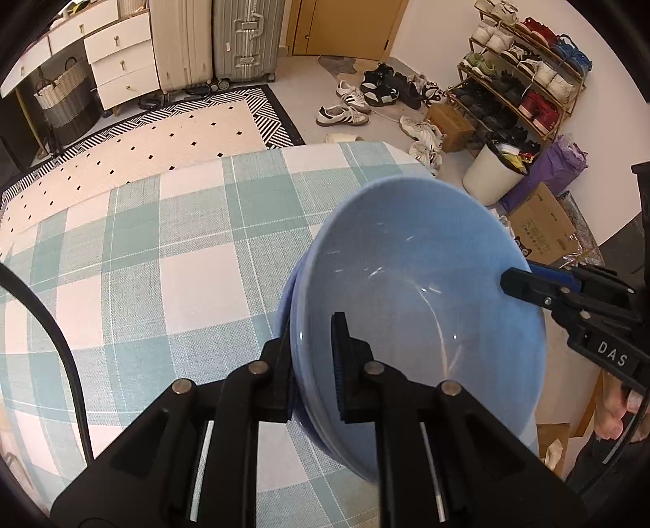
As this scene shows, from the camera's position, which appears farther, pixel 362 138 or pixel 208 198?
pixel 362 138

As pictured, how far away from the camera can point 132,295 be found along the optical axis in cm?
21.7

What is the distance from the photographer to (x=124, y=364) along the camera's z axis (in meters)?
0.18

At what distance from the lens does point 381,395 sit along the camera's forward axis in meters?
0.07

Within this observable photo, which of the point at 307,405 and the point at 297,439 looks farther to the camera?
the point at 297,439

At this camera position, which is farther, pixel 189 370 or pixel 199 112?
pixel 199 112

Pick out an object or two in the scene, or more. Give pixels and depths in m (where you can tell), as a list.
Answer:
- green-and-white checked tablecloth (163, 264): 0.240 m
- nested blue bowls (406, 305)

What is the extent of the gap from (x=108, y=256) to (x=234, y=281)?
17.5 cm

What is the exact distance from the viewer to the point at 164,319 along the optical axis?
0.21 meters

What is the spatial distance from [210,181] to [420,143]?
51.48 inches

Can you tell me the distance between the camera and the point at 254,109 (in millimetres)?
1250

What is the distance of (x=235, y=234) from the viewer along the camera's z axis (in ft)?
0.90

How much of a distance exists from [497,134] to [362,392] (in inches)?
73.64

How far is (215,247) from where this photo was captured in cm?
26.1

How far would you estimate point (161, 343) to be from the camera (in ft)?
0.67

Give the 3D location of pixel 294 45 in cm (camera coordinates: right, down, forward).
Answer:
(-22.5, -196.3, 172.8)

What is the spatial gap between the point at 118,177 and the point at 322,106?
48.94 inches

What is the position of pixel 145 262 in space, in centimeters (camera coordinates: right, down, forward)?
(-19.8, 1.0, 23.6)
